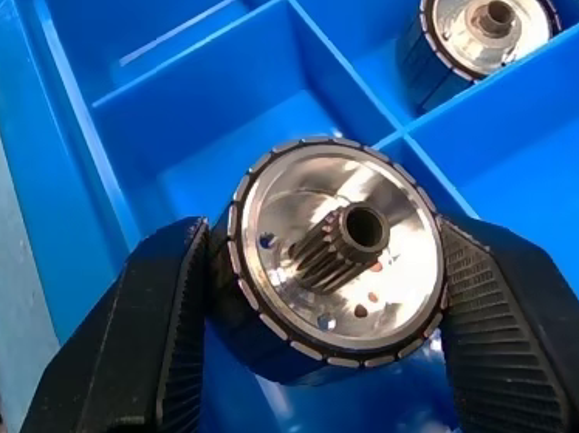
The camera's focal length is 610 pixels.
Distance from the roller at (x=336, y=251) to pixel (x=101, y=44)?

129 millimeters.

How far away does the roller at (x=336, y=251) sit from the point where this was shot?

87 millimeters.

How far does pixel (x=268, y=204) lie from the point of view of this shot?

94 millimeters.

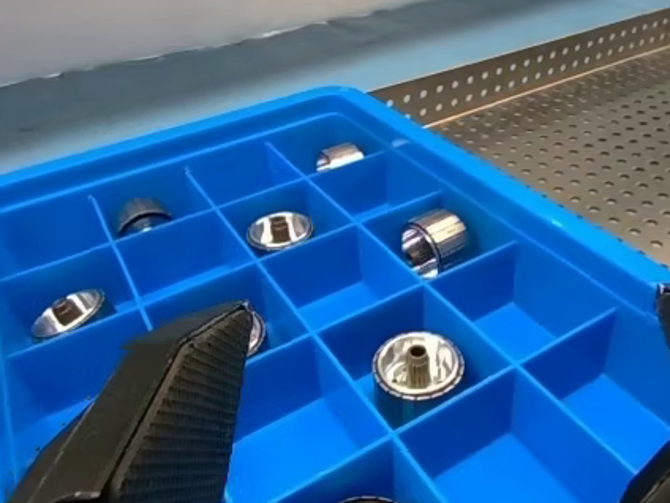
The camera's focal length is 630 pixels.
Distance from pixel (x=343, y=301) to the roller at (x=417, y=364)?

77 millimeters.

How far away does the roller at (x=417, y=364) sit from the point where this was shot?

228 millimeters.

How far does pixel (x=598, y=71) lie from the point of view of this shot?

523 millimeters.

